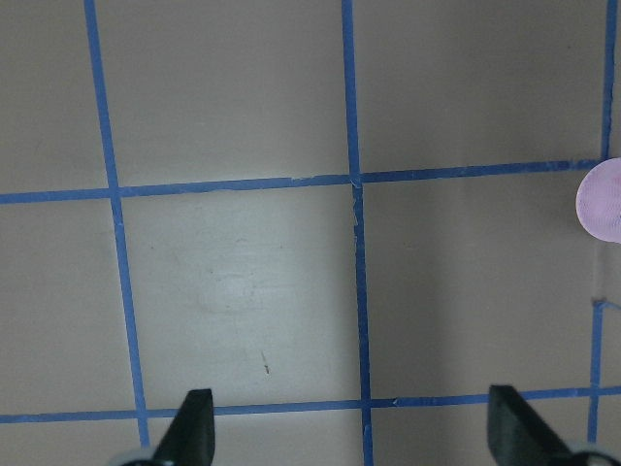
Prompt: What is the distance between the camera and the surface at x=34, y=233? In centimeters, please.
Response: Its depth is about 45.6 cm.

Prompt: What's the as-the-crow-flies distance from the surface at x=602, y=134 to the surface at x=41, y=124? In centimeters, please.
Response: Looks like 54.4 cm.

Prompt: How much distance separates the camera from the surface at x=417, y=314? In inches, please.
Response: 18.2 in from the camera.

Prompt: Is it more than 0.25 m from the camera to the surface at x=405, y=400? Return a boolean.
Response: True

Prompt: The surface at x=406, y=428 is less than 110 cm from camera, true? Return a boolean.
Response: True

